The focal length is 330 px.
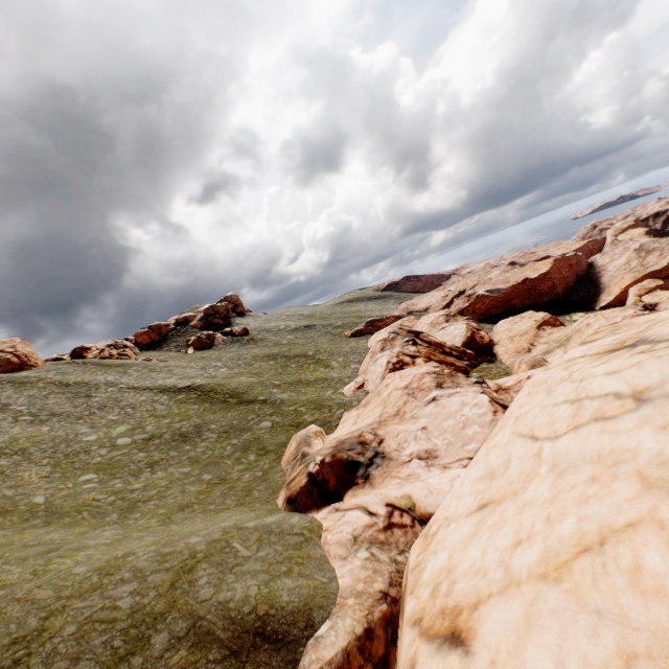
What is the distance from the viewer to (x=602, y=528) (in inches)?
107

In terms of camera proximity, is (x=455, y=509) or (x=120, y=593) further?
(x=120, y=593)

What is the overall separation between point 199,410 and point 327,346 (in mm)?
30025

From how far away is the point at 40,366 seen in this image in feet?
170

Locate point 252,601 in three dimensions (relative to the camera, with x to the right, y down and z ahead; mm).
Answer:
(-3181, 10355, 12969)

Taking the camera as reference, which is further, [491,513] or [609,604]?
[491,513]

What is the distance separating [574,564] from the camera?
263cm

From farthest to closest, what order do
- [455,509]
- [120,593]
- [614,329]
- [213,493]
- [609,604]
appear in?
[213,493]
[120,593]
[614,329]
[455,509]
[609,604]

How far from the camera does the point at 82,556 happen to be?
49.9 feet

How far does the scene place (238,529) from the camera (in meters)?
17.5

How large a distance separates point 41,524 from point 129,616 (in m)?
13.0

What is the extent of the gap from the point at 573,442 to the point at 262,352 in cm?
6252

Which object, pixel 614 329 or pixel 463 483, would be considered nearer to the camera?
pixel 463 483

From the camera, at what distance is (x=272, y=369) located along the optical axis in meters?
54.6

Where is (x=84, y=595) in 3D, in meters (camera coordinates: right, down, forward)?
(-9.47, 9.87, 12.66)

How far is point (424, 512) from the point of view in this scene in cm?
1812

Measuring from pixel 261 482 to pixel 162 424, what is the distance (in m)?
15.8

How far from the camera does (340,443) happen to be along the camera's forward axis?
84.1 ft

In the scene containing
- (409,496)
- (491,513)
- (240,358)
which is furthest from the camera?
(240,358)

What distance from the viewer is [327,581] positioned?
14711mm

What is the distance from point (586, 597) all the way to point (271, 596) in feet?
47.5

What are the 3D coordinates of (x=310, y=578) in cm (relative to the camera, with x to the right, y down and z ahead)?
(-103, 1072, 1470)

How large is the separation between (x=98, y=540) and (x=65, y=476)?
12.3 meters
